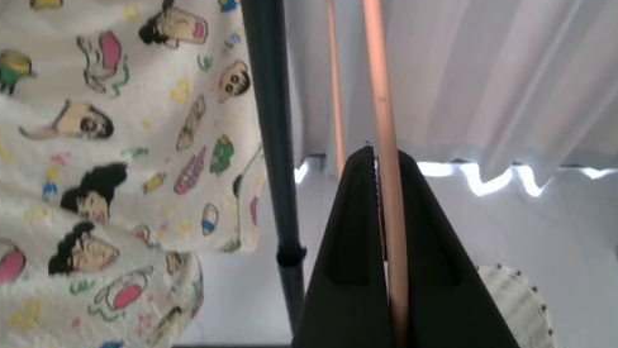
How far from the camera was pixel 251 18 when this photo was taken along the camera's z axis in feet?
0.64

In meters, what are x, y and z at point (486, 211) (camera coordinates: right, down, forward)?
(0.569, 0.122, 1.264)

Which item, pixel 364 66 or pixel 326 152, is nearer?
pixel 364 66

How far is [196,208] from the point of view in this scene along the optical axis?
16.70 inches

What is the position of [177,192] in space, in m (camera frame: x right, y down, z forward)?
(-0.120, 0.018, 0.392)

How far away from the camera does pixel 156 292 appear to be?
0.44 m

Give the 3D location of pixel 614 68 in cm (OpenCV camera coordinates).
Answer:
(75.2, -25.9, 93.6)

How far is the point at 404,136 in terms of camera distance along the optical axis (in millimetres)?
1254

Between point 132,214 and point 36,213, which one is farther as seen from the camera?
point 132,214

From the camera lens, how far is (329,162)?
4.342ft

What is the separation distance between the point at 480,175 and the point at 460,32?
567 mm

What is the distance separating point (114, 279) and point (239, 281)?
80.6 cm

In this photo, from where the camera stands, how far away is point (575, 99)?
1037 mm

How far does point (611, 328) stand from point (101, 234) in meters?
1.29

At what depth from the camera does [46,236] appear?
0.30 meters

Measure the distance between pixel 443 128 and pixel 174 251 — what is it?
983mm

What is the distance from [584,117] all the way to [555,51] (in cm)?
28.1

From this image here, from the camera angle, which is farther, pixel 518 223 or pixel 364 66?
pixel 518 223

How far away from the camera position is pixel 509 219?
4.097ft

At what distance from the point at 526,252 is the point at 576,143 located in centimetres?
35.8

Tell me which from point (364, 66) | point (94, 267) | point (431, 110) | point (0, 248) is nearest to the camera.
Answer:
point (0, 248)

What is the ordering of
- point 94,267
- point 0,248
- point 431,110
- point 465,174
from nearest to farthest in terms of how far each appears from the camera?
1. point 0,248
2. point 94,267
3. point 431,110
4. point 465,174

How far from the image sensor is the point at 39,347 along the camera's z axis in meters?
0.36
